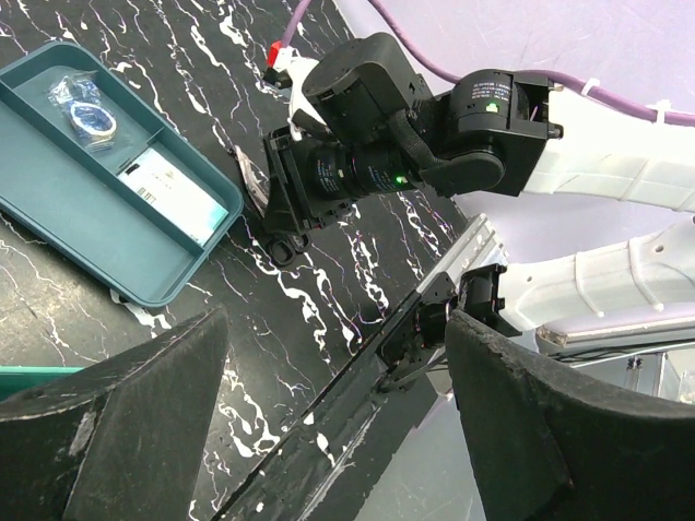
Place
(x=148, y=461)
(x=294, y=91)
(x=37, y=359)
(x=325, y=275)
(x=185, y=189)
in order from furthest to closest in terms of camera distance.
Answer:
1. (x=325, y=275)
2. (x=185, y=189)
3. (x=294, y=91)
4. (x=37, y=359)
5. (x=148, y=461)

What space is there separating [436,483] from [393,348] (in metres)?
0.179

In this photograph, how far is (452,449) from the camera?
1.893ft

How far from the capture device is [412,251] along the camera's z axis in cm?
63.6

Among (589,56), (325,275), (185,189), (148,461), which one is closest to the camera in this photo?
(148,461)

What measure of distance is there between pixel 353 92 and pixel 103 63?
0.283m

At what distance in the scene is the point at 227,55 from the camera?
0.513 m

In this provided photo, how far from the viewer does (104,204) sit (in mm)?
374

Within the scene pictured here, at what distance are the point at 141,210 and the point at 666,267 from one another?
0.464 m

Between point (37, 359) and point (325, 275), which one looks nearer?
point (37, 359)

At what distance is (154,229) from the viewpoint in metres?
0.397

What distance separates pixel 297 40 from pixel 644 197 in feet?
1.605

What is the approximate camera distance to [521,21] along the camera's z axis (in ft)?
1.978

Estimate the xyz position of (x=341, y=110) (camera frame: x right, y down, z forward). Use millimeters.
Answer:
(-4, -104, 299)

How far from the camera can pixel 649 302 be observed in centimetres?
38.6

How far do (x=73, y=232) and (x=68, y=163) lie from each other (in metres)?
0.063

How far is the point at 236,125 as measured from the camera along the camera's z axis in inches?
19.44

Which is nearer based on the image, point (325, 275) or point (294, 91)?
point (294, 91)

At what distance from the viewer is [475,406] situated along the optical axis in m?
0.114

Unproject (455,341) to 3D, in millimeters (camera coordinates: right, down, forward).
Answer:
(34, 26, 136)

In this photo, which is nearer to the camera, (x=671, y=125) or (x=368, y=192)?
(x=671, y=125)

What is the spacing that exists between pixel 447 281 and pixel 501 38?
0.365m

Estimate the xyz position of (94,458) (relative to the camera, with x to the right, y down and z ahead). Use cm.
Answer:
(-4.2, 3.3, 7.0)
